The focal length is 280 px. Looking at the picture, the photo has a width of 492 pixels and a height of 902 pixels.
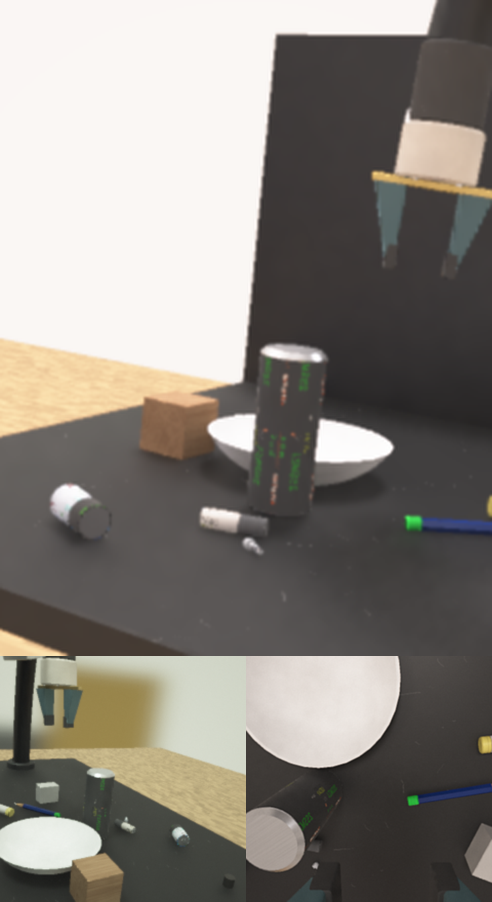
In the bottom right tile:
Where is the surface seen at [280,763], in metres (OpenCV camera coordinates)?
(-0.104, -0.018, 0.334)

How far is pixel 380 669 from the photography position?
276 millimetres

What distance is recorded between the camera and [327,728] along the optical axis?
310mm

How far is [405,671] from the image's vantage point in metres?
0.29

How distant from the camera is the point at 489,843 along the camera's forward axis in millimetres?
282

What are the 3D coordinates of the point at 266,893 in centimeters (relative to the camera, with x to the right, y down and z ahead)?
(-13.9, 15.7, 38.7)

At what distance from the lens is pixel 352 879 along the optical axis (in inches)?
14.32

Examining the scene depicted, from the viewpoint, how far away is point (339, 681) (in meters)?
0.30

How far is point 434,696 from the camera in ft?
0.95

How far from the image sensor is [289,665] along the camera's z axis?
0.981 feet

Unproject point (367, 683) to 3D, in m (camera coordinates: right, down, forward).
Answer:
(-0.002, -0.100, 0.291)

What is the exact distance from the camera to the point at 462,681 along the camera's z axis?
0.929 feet
